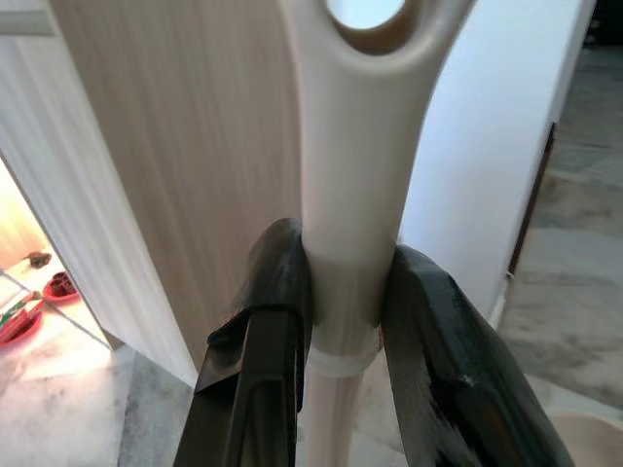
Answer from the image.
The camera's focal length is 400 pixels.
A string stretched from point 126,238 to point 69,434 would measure 22.5 in.
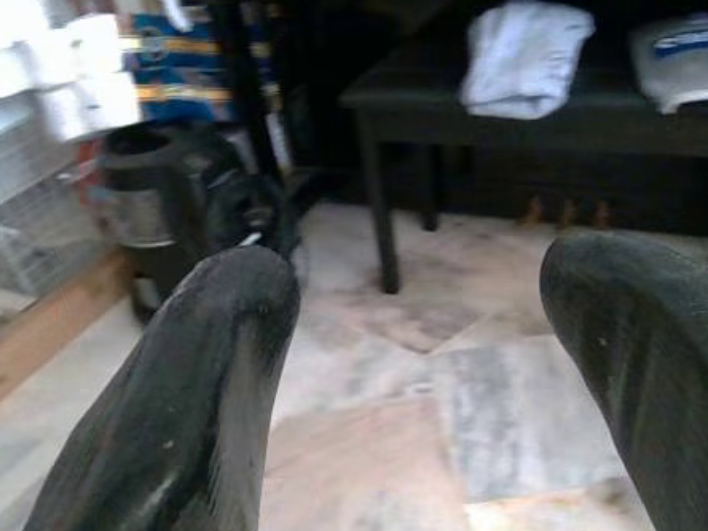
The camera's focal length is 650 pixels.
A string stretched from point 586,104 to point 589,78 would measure 2.3 in.
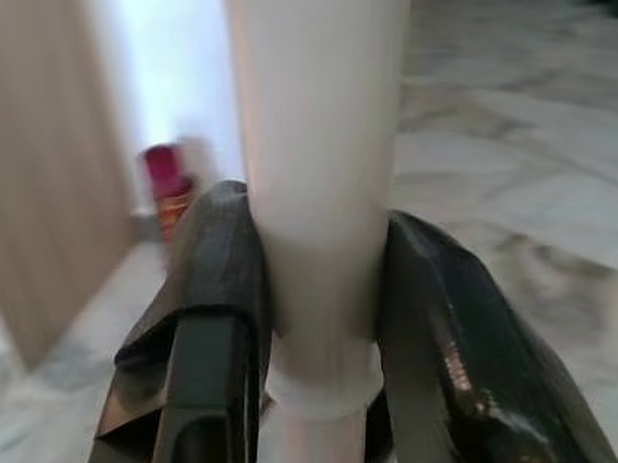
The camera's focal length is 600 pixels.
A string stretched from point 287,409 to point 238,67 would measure 2.6 in.
